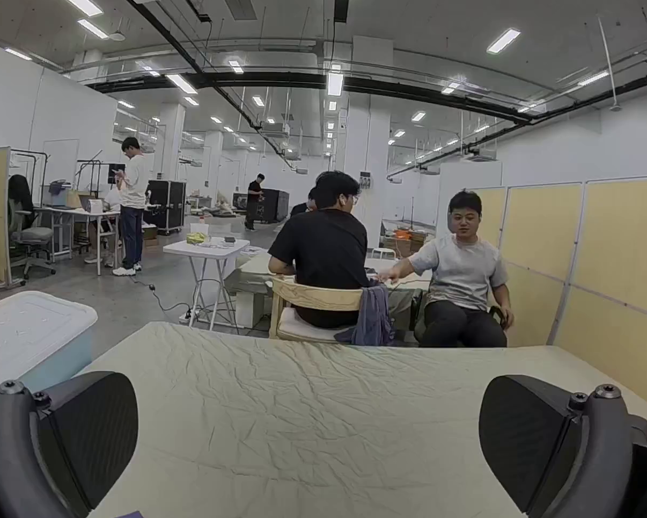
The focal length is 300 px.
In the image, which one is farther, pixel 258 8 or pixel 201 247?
pixel 258 8

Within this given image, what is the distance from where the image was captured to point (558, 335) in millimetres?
1618

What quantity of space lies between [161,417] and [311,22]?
725.2 centimetres

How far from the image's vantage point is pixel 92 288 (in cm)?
258.1

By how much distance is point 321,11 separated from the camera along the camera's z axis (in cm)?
488.1

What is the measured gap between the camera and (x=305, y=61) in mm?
5763

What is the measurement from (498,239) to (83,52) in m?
10.443

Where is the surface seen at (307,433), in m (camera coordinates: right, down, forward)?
(-0.039, 0.462, 0.725)

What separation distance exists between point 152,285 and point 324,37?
20.805 feet

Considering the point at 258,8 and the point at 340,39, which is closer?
the point at 258,8

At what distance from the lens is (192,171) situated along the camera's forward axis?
7.344 metres

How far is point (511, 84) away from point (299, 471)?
9065 mm

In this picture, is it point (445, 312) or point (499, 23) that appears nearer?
point (445, 312)

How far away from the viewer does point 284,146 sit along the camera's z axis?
760.9cm

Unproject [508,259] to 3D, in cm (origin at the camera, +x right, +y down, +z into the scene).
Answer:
(162.2, 4.1, 237.4)

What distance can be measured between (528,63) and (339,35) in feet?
15.812

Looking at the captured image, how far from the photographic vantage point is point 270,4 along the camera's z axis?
4703 millimetres

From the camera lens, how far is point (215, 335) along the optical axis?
120.5 cm

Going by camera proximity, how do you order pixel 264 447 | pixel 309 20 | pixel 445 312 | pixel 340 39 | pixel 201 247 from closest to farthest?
pixel 264 447 < pixel 445 312 < pixel 201 247 < pixel 309 20 < pixel 340 39

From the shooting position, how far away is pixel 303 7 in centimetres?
477.8

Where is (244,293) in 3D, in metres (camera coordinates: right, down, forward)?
(-0.625, 0.285, 2.371)

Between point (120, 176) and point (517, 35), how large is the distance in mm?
7671

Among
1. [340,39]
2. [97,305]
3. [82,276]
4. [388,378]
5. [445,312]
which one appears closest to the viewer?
[388,378]
